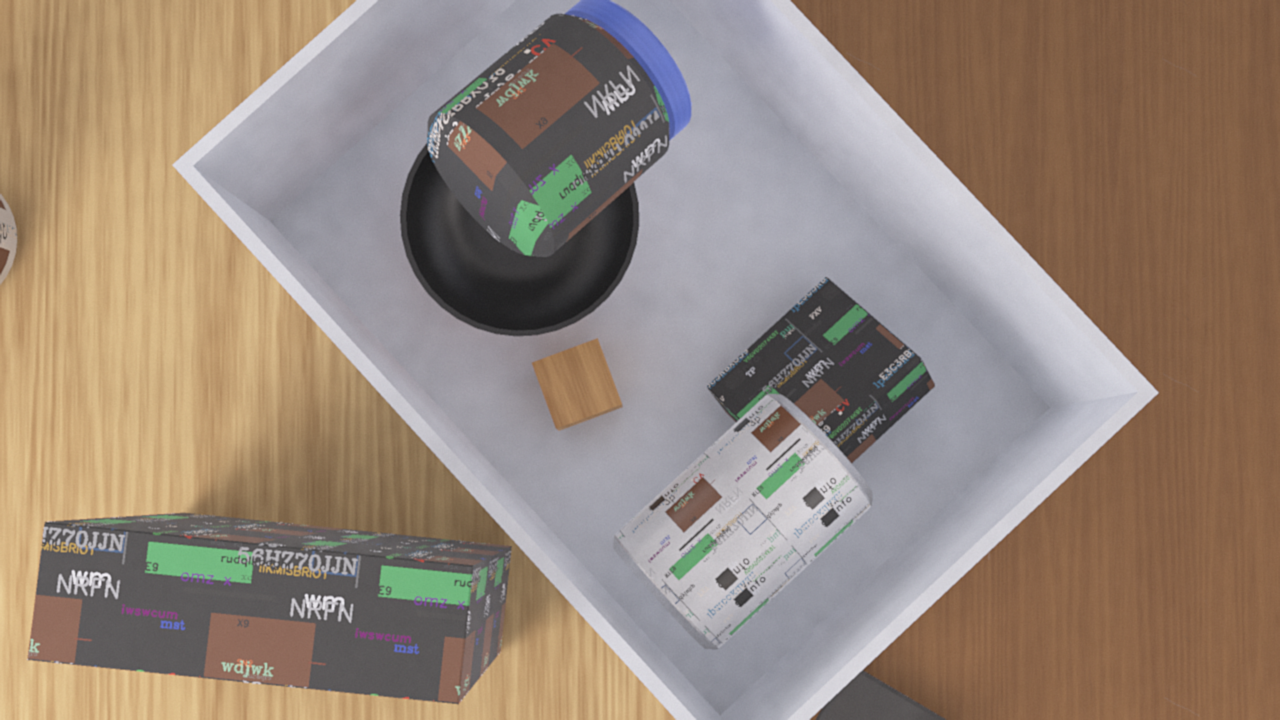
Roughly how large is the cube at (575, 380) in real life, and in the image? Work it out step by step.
True span: about 3.9 cm
Edge pixels: (564, 350), (589, 418)
Apparent span = sqrt((589 - 564)^2 + (418 - 350)^2) = 72 px
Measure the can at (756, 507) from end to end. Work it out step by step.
True span: about 10.9 cm
Edge pixels: (658, 599), (830, 440)
Apparent span = sqrt((830 - 658)^2 + (599 - 440)^2) = 234 px
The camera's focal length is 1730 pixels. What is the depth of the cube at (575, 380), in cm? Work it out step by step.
Depth = focal length * true span / apparent span = 1730 * 3.9 / 72 = 93.7 cm
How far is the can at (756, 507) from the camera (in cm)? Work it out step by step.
Depth = focal length * true span / apparent span = 1730 * 10.9 / 234 = 80.6 cm
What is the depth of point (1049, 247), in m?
0.961
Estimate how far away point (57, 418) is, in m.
0.951
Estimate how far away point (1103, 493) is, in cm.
95.2
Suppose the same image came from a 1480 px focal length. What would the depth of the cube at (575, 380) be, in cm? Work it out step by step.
Depth = focal length * true span / apparent span = 1480 * 3.9 / 72 = 80.2 cm
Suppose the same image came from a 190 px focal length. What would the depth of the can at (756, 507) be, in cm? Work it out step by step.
Depth = focal length * true span / apparent span = 190 * 10.9 / 234 = 8.9 cm
